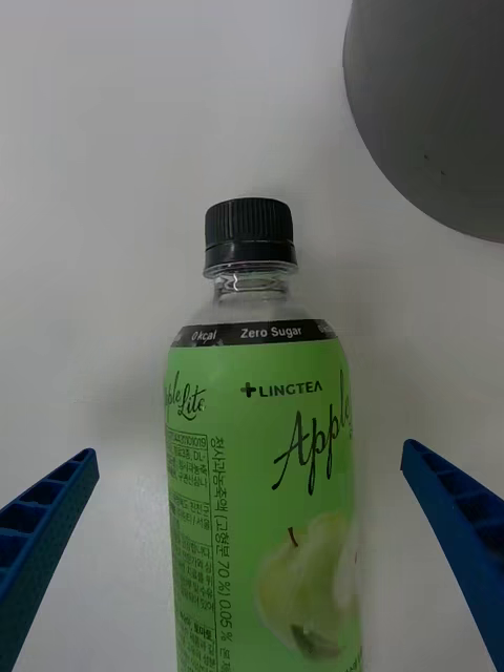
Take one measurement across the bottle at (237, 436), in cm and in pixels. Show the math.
True size: about 5.7 cm
Edges: (166, 440), (350, 432)
Apparent size = sqrt((350 - 166)^2 + (440 - 432)^2) = 184 px
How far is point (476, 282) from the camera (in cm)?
17.8
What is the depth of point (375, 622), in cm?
17.6
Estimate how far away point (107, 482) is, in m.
0.177
